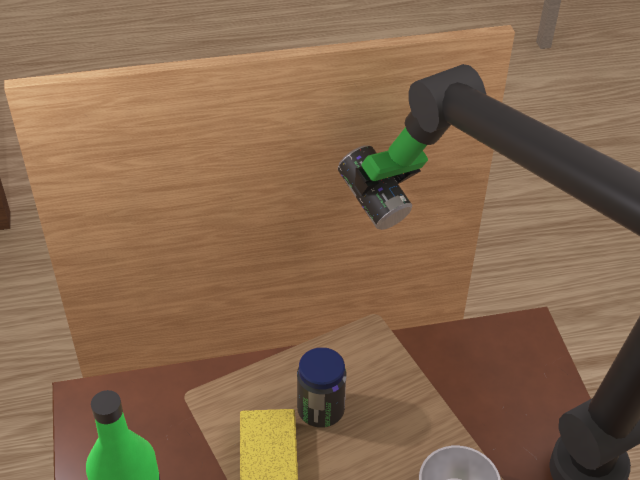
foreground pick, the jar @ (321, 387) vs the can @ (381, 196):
The jar.
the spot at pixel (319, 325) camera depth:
1.91 metres.
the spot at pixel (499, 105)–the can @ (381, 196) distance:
0.30 metres.
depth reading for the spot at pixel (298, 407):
1.33 metres.
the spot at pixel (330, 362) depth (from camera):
1.28 metres.
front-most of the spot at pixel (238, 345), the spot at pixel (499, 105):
The spot at pixel (499, 105).
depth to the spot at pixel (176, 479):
1.28 metres.
